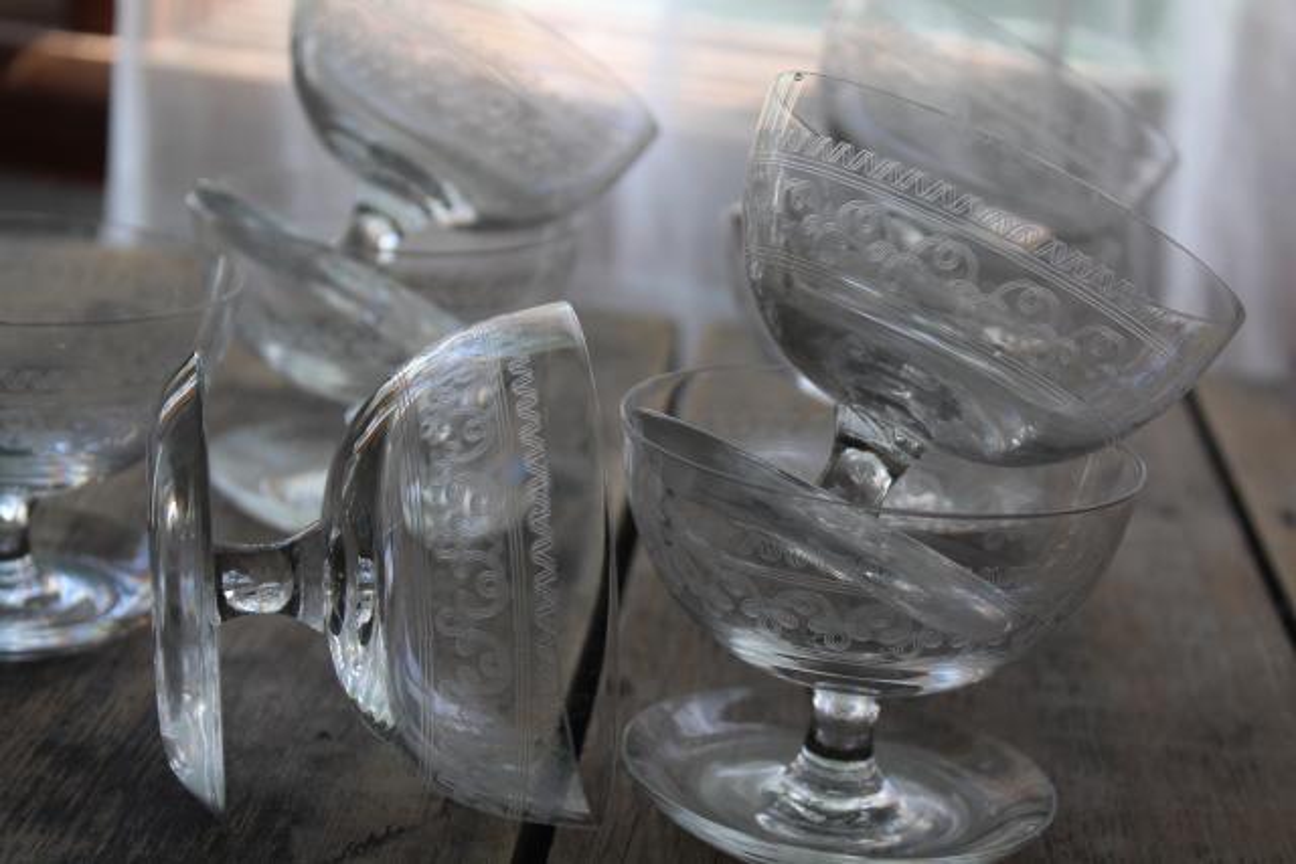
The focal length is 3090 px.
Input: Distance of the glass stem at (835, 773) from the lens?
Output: 56.3 cm
